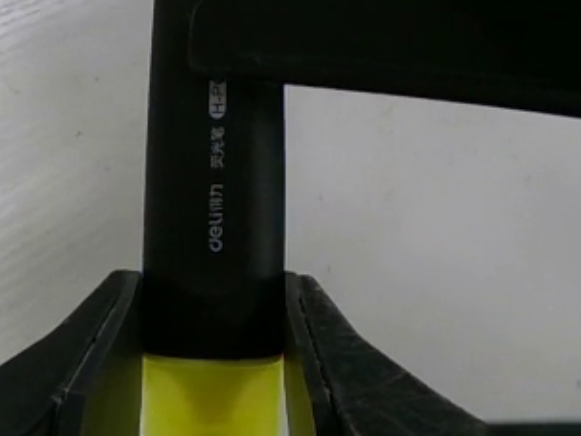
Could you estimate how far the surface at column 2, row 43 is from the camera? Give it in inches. Around 9.3 inches
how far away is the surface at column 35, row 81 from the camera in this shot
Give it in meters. Around 0.241 meters
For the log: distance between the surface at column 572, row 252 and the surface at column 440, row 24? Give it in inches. Around 12.7 inches
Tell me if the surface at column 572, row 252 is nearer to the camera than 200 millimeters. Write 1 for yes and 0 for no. 0
